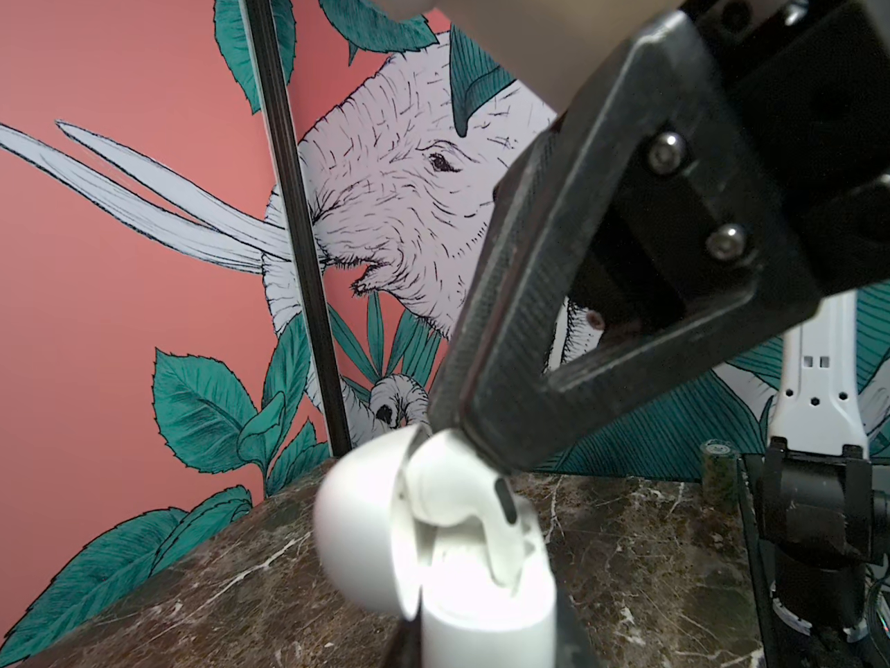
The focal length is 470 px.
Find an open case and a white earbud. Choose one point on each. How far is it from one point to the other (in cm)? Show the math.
Open case: at (484, 638), depth ≈ 6.2 cm
White earbud: at (458, 500), depth ≈ 7.7 cm
Gap in the image plane ≈ 1.3 cm
Depth gap = 7.7 - 6.2 = 1.5 cm
Total distance = √(gap in the image plane² + depth gap²) = √(1.3² + 1.5²) = 2.0 cm
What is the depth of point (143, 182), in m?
0.692
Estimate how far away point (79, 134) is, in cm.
62.0
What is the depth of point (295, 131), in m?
0.924
